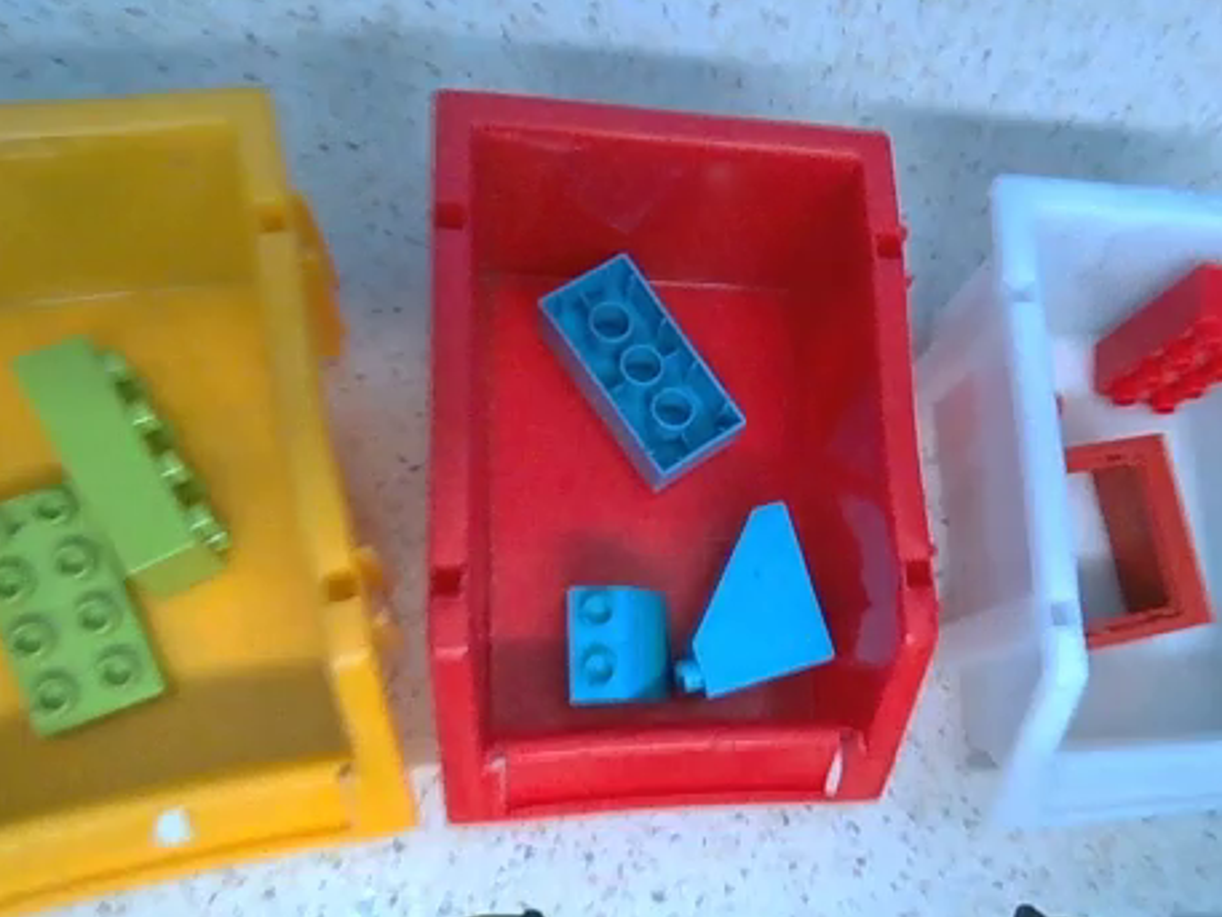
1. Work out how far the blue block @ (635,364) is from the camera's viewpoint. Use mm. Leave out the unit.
316
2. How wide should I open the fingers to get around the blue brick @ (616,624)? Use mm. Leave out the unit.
28
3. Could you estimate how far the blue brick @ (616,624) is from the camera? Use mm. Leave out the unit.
288
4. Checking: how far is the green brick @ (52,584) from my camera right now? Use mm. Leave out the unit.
273
